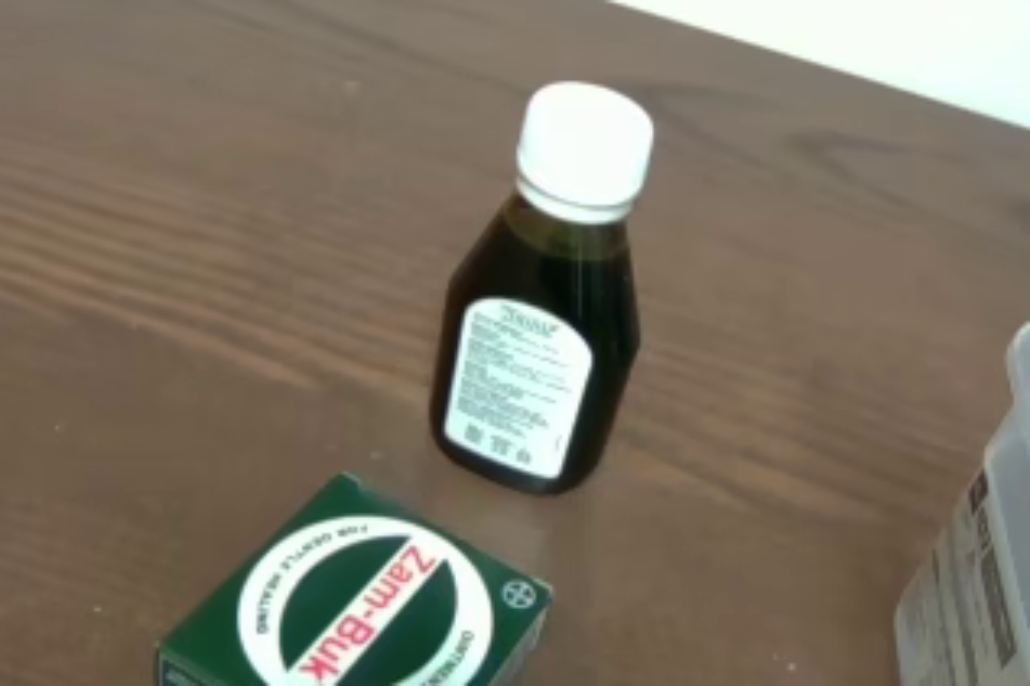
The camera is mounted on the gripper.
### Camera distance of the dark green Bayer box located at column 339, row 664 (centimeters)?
~22.9 cm.

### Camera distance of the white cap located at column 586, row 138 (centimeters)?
~24.1 cm.

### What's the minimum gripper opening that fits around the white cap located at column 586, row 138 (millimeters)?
~29 mm.

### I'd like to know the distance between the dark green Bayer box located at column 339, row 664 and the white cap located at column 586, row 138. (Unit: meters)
~0.130 m.

